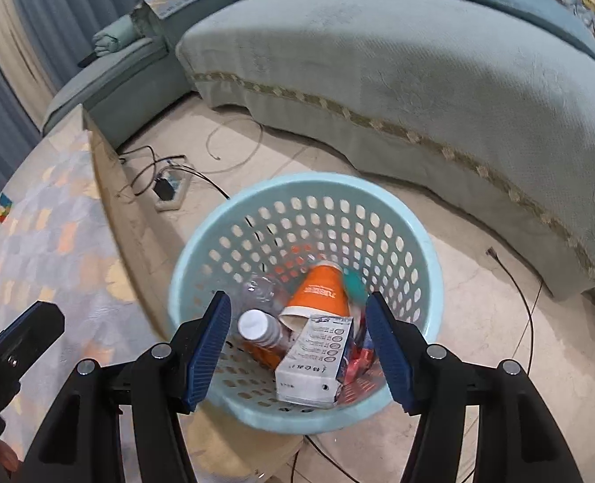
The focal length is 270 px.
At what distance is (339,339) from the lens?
279 millimetres

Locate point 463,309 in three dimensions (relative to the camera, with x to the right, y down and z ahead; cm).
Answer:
(34.9, 14.5, 48.8)

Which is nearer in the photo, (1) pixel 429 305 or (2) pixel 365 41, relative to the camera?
(1) pixel 429 305

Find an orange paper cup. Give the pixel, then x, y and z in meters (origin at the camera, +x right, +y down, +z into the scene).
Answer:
(323, 294), at (0.036, 0.074, 0.372)

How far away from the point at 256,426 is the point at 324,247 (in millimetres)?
273

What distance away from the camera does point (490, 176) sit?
0.42 m

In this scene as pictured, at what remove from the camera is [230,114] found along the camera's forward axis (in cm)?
102.7

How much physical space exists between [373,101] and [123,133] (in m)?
1.19

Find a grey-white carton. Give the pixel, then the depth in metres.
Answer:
[314, 361], 0.237 metres

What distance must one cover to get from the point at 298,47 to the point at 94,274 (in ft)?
1.91

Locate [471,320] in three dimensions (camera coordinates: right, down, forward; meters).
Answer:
(0.362, 0.168, 0.472)

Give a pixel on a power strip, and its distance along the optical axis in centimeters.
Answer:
(170, 203), 79.9 centimeters

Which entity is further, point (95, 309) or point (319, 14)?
point (319, 14)

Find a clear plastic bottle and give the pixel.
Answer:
(261, 292)

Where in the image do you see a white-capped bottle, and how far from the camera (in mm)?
(259, 328), 311 mm

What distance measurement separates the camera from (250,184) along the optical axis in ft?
2.60

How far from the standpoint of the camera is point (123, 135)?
1076mm

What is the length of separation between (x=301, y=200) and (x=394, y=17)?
418 mm

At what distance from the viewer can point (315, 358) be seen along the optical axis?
0.24 meters

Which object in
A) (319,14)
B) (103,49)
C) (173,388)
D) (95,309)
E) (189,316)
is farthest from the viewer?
(103,49)

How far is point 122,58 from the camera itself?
32.86 inches

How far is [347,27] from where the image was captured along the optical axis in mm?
402

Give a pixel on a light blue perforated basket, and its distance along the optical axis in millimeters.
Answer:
(416, 250), 248 millimeters
